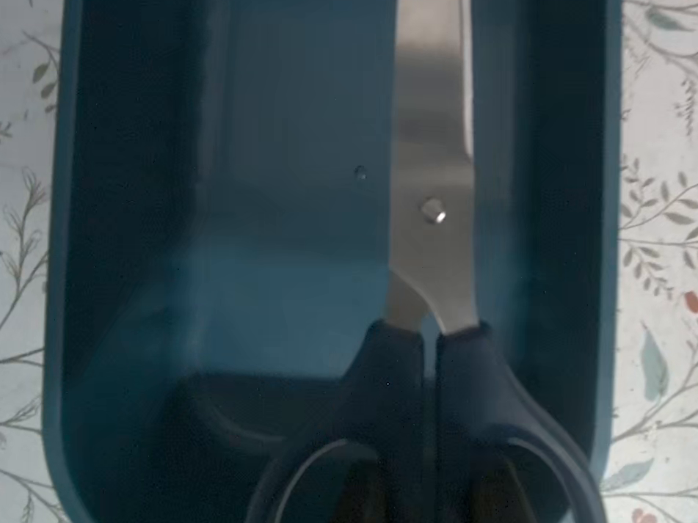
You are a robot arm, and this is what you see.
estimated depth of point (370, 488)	89 mm
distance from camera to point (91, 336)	168 mm
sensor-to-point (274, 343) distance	217 mm
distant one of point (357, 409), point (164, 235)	point (164, 235)
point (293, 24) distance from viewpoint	206 mm
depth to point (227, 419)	220 mm
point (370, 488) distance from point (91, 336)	114 mm
